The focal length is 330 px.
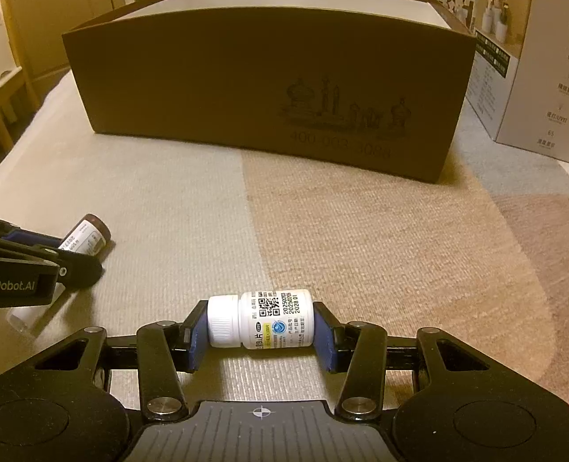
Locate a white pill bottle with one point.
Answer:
[262, 317]

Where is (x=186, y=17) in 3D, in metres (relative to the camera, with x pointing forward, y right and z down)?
(0.190, -0.065, -0.149)

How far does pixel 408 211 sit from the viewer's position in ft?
0.713

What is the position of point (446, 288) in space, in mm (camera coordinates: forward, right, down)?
(175, 95, 33)

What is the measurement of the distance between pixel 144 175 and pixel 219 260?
0.114 meters

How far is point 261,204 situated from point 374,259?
8.3 centimetres

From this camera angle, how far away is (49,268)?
123 millimetres

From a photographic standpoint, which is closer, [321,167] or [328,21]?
[328,21]

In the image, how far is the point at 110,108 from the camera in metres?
0.271

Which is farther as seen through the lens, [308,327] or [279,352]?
[279,352]

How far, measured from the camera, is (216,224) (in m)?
0.211

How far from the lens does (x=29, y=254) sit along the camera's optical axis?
0.120 meters

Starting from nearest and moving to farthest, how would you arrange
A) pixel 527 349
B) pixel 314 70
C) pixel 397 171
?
pixel 527 349
pixel 314 70
pixel 397 171

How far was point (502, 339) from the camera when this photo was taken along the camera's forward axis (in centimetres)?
15.0

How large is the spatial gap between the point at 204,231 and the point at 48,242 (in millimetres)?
102

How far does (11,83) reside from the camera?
94.6 cm

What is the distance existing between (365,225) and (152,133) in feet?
0.683

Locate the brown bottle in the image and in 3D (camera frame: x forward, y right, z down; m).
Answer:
(86,234), at (0.179, -0.122, 0.002)

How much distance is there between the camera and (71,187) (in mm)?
245

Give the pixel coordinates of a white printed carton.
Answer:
[536, 70]
